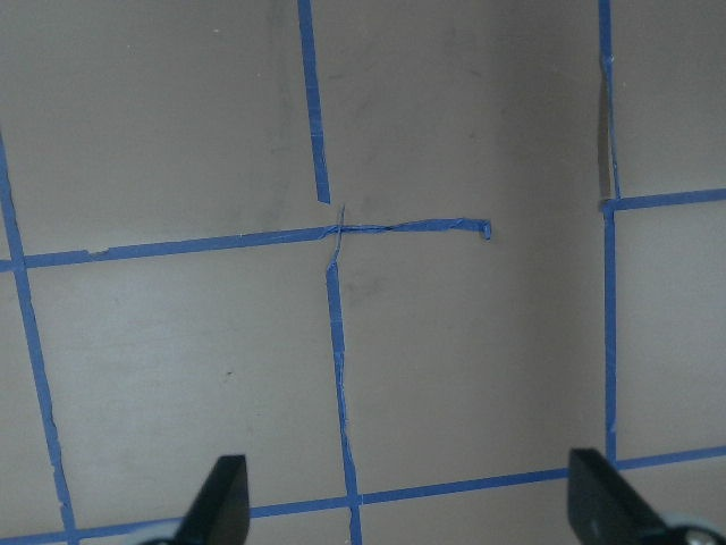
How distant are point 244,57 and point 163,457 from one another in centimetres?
33.3

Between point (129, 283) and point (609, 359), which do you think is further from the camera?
point (609, 359)

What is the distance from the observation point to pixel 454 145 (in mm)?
422

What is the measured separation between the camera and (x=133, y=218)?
412mm

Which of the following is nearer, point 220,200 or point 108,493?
point 220,200

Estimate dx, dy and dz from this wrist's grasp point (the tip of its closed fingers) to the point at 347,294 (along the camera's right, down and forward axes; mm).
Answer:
(-26, -41, 275)

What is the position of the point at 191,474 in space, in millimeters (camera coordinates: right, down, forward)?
(-149, 171, 451)

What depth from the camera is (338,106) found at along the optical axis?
410mm

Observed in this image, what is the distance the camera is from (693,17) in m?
0.419

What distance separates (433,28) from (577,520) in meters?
0.369

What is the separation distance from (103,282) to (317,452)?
8.90 inches

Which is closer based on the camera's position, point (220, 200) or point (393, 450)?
point (220, 200)

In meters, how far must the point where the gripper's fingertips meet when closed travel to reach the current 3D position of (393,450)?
0.317

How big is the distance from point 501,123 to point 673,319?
23.1 centimetres

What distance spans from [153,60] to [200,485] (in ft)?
1.141

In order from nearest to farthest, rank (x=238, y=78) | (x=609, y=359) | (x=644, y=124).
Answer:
(x=238, y=78), (x=644, y=124), (x=609, y=359)

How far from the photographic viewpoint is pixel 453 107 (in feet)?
1.367

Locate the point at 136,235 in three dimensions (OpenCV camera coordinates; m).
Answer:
(-0.179, -0.031, 0.415)

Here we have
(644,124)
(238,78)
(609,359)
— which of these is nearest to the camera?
(238,78)

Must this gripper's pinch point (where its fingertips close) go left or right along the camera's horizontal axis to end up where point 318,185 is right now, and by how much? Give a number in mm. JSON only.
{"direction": "left", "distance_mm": 49}

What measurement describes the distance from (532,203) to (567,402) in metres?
0.180

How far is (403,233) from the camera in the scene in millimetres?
431

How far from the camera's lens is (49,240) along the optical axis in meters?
0.410

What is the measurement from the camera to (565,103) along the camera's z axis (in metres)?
0.423

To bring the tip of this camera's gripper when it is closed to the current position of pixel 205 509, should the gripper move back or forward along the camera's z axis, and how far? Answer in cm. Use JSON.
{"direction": "back", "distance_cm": 4.4}

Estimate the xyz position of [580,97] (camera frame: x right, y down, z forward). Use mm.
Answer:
(174, -143, 423)

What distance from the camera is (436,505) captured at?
0.474m
